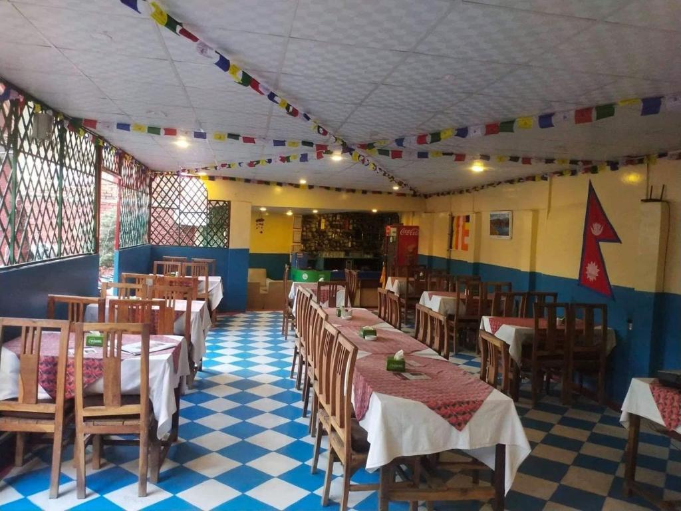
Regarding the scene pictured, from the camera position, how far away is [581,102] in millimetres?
3010

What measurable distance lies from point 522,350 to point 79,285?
13.1 ft

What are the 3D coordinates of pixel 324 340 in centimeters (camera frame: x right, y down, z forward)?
(-9, 51, 297)

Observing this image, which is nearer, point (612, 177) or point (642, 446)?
point (642, 446)

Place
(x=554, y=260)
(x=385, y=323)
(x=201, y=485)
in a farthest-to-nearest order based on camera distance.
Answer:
(x=554, y=260) > (x=385, y=323) > (x=201, y=485)

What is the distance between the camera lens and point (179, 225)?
8172 millimetres

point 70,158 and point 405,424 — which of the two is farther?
point 70,158

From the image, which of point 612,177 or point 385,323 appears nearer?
point 385,323

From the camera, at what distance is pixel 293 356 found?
197 inches

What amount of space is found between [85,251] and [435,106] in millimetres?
3443

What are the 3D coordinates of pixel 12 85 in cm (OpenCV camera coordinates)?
(-209, -108, 315)

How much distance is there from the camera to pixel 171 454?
3096mm

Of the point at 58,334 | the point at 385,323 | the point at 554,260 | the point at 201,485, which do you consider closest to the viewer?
the point at 201,485

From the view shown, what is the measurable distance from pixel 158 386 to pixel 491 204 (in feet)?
20.0

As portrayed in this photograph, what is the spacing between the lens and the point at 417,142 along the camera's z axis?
430cm

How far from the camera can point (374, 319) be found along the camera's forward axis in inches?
168

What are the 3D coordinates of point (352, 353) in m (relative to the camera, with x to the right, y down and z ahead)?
(0.06, 0.47, 2.35)

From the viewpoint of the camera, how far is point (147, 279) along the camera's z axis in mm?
4852

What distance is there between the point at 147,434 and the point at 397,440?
52.9 inches

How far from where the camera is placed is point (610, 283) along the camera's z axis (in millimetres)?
4832

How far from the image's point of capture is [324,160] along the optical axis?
5.82m

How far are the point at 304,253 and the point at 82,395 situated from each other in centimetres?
872

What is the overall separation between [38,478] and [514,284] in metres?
5.84
